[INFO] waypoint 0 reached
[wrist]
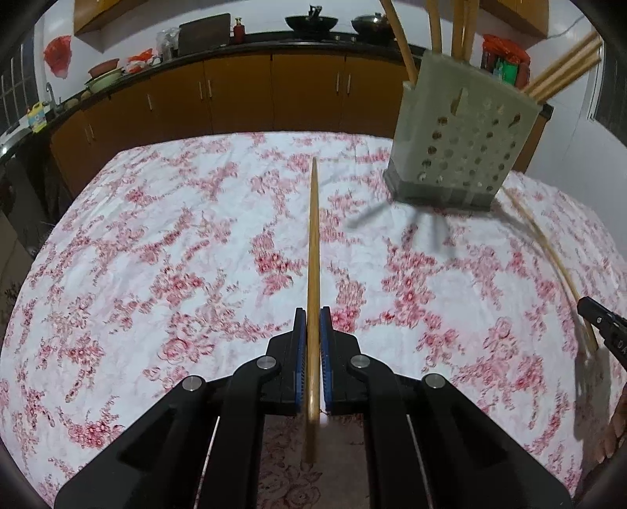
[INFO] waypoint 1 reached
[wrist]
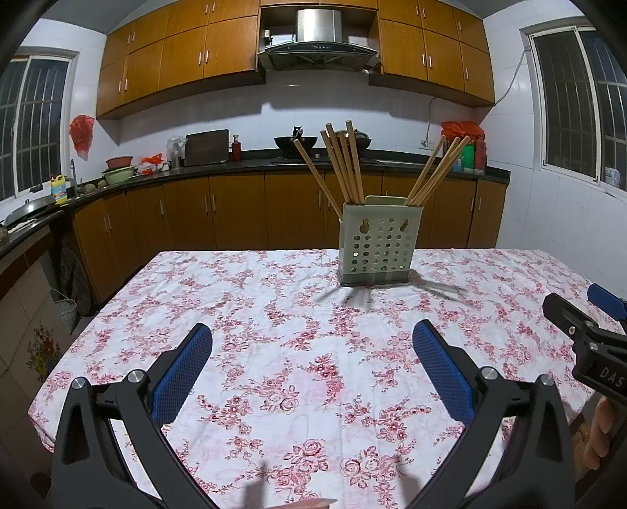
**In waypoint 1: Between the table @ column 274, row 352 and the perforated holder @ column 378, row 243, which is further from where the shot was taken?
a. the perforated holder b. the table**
a.

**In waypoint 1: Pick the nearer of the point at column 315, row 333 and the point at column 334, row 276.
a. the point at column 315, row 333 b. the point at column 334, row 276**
a.

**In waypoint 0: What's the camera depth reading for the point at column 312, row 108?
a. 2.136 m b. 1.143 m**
b.

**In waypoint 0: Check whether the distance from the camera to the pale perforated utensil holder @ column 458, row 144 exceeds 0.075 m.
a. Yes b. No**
a.

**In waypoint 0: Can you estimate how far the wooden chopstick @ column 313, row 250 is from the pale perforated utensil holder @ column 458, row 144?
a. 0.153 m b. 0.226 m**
a.

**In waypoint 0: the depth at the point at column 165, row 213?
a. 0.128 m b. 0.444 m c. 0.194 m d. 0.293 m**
c.

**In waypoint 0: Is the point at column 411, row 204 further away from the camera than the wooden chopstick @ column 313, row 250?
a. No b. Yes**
b.

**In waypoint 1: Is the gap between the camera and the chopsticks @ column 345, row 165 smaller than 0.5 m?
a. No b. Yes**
b.

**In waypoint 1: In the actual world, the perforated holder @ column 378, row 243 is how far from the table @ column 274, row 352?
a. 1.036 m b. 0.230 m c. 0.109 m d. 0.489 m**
b.

